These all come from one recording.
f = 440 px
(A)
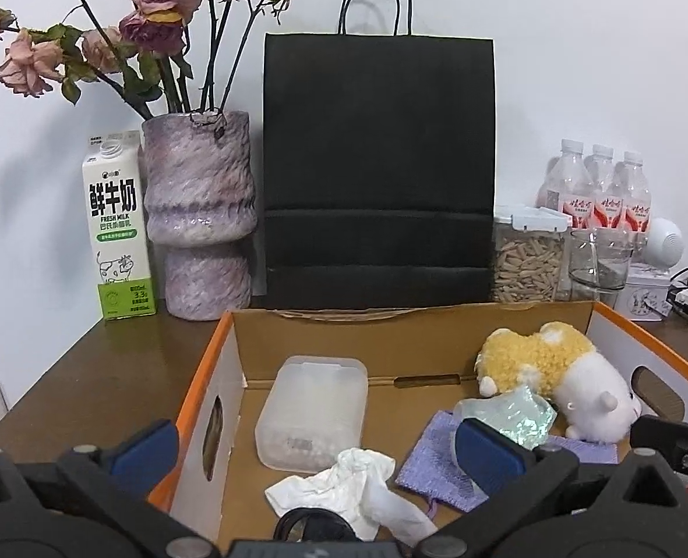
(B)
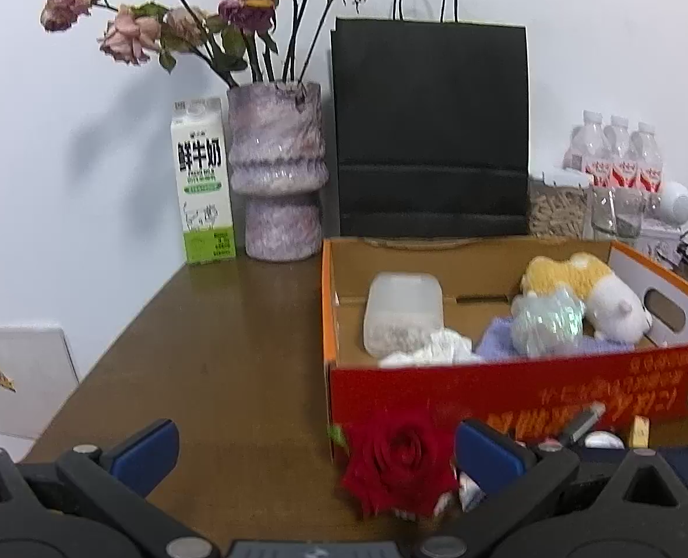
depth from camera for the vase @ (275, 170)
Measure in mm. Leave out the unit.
539

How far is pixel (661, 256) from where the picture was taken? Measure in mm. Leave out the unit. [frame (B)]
560

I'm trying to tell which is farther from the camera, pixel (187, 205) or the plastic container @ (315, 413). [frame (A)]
pixel (187, 205)

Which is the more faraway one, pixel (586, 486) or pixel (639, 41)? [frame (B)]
pixel (639, 41)

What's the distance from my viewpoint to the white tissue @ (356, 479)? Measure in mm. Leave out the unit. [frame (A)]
221

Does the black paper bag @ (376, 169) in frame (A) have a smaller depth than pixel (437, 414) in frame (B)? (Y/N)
N

